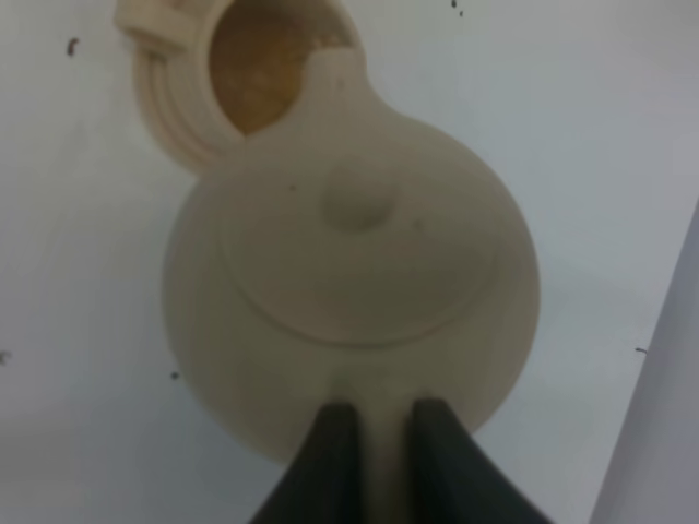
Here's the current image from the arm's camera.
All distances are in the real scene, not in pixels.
Operator: How far are the spot at pixel <568, 237> and the spot at pixel <1, 51> from each other? Answer in a sentence.
Robot: The distance of the spot at pixel <568, 237> from the spot at pixel <1, 51> is about 26.8cm.
Operator: How far are the spot at pixel <98, 140> and the spot at pixel <463, 75> from each other? Answer in a sentence.
Robot: The distance of the spot at pixel <98, 140> from the spot at pixel <463, 75> is about 15.8cm.
Operator: How far are the spot at pixel <661, 332> and the spot at pixel <104, 287> from each other? Answer in a sentence.
Robot: The distance of the spot at pixel <661, 332> from the spot at pixel <104, 287> is about 33.1cm.
Operator: I want to know how far the spot at pixel <104, 287> is from the camera. Answer in a sentence.
Robot: The scene depth at the spot at pixel <104, 287> is 23.3cm.
